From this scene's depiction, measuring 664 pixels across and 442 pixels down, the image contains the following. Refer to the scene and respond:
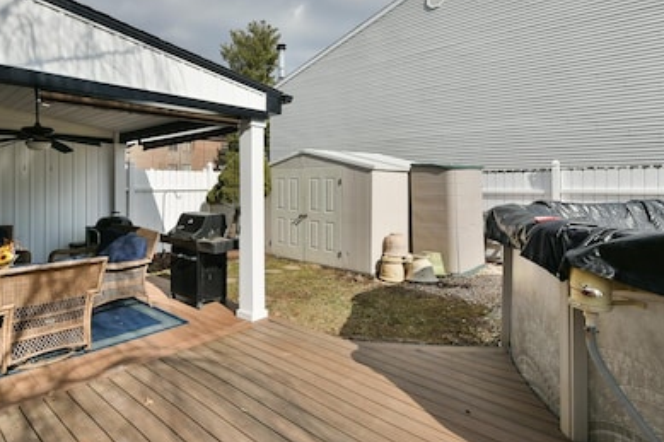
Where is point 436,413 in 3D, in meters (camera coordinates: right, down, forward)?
(0.63, 1.27, 2.96)

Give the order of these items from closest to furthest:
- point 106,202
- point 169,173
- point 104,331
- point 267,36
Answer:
point 104,331 → point 106,202 → point 169,173 → point 267,36

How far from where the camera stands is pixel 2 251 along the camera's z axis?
3.20 metres

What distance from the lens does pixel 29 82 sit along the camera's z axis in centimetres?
254

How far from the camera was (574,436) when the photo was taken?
9.07ft

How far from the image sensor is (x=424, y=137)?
11.1 meters

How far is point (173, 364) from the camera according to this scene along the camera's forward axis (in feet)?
10.7

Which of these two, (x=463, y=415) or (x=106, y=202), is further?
(x=106, y=202)

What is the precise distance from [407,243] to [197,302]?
14.5ft

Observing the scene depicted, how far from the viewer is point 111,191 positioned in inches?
262

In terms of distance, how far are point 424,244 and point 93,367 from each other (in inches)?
247

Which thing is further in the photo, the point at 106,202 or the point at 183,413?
the point at 106,202

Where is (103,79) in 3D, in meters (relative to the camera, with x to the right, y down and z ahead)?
(-1.82, -1.13, 3.00)

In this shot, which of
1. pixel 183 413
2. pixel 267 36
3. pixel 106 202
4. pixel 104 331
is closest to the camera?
pixel 183 413

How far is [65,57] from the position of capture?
2.74m

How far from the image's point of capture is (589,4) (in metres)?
9.84

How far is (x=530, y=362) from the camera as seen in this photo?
3.50 m

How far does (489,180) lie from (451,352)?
229 inches

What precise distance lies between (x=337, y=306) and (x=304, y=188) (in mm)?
3344

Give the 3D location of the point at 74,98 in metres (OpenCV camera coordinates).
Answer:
(-2.26, -1.08, 3.26)

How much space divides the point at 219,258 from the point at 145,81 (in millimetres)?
2317

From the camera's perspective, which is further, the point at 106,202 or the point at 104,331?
the point at 106,202

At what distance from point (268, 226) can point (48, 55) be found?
267 inches
